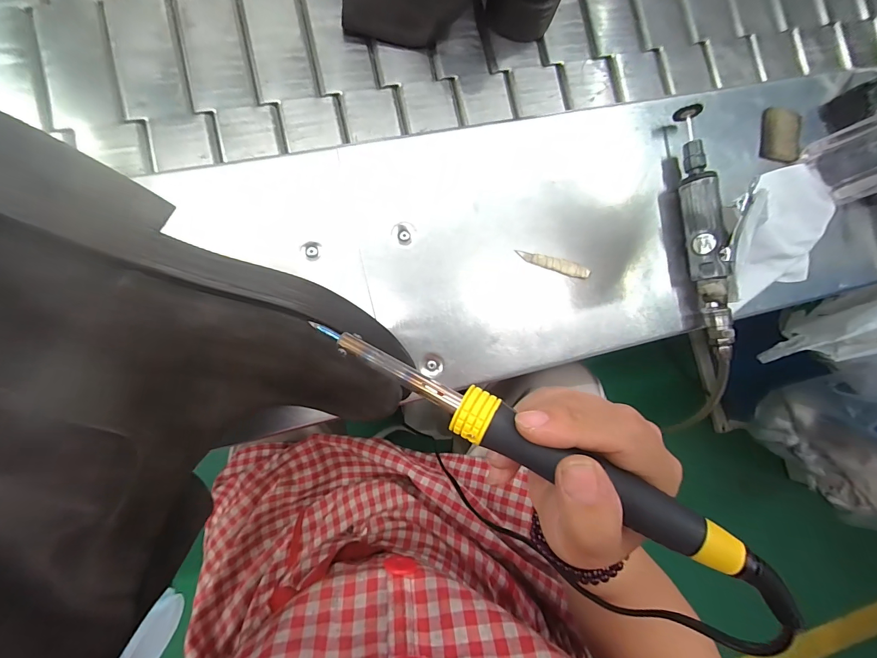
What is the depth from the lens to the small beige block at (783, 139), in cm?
41.2
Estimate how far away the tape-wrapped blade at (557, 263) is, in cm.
36.6
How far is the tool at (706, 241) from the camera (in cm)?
37.5
